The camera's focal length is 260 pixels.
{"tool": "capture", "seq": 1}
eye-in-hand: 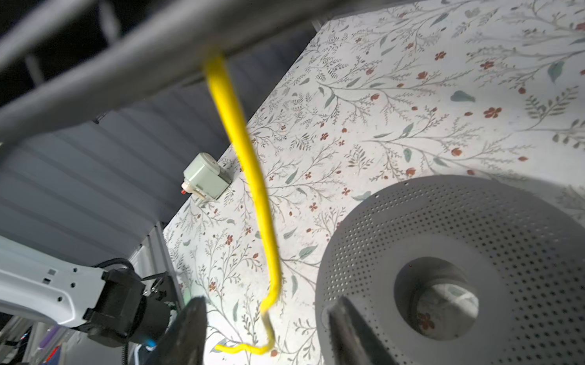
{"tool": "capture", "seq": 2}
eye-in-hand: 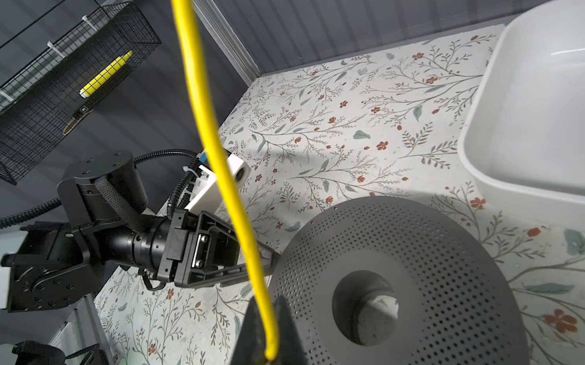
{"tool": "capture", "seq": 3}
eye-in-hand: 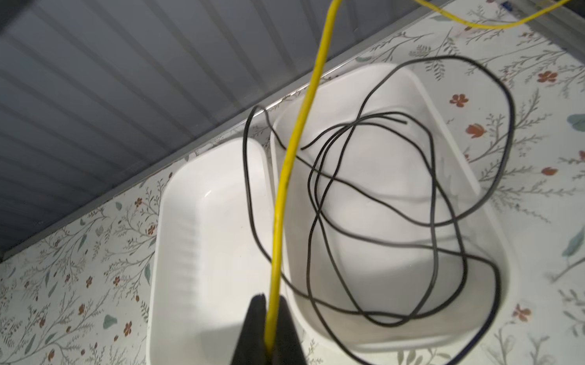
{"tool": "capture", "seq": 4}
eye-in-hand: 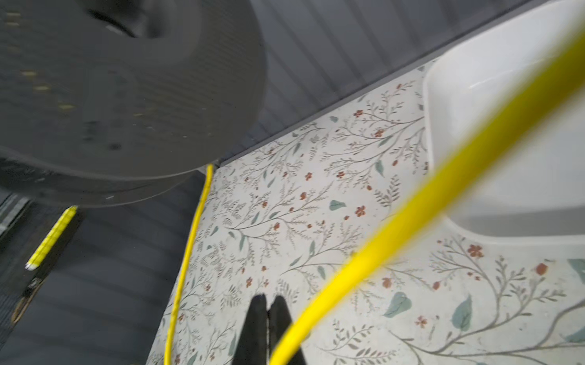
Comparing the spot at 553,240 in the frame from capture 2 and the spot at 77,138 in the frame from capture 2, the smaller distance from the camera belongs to the spot at 553,240 in the frame from capture 2.
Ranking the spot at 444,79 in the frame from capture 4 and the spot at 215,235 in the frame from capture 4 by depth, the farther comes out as the spot at 215,235 in the frame from capture 4.
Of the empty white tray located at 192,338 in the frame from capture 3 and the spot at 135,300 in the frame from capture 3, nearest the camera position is the empty white tray located at 192,338 in the frame from capture 3.
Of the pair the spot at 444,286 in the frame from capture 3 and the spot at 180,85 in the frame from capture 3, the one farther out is the spot at 180,85 in the frame from capture 3.
